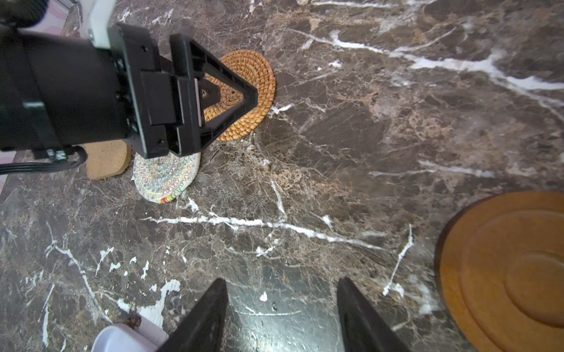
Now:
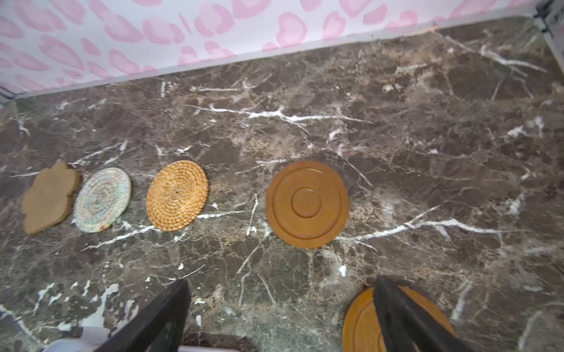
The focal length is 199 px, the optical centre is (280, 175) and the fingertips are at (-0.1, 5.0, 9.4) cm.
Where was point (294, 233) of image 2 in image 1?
[502, 342]
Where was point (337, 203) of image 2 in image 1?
out of view
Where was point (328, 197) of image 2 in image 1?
out of view
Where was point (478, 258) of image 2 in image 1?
out of view
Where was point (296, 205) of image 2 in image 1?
[517, 285]
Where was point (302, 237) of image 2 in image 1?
out of view
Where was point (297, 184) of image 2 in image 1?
[528, 240]
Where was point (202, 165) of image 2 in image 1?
[309, 142]
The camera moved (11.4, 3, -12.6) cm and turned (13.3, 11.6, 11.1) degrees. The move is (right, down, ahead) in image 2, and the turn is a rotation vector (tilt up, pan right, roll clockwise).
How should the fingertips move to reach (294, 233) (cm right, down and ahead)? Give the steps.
Match in image 1: (502, 342)
Lens distortion: small
Corrected for the turn = (502, 342) rotated by (-13.3, -11.6, -11.1) degrees = (489, 342)
Parallax in x = 489 - 294 = 195 px
Pixels from centre = 489 - 280 = 209 px
Depth = (focal length × move right - pixels from centre × move ahead) / parallax = (199 × 11.4 - 209 × (-12.6)) / 195 = (2268.6 - (-2633.4)) / 195 = 4902 / 195 = 25.1 cm
Right of the camera ≈ 1.8 cm
Down from the camera ≈ 6.8 cm
From the fingertips = (right, down, depth) - fingertips = (1.8, 6.8, 25.1) - (-0.1, 5.0, 9.4) = (1.9, 1.8, 15.7) cm
If I closed now, would that point be between the fingertips? no
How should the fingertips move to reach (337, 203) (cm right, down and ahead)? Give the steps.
Match in image 1: out of view, so can't triangulate
Depth by eye ≈ 25.2 cm
Right of the camera ≈ 7.3 cm
Down from the camera ≈ 3.3 cm
From the fingertips = (right, down, depth) - fingertips = (7.3, 3.3, 25.2) - (-0.1, 5.0, 9.4) = (7.4, -1.7, 15.8) cm
If I closed now, would that point be between the fingertips? no
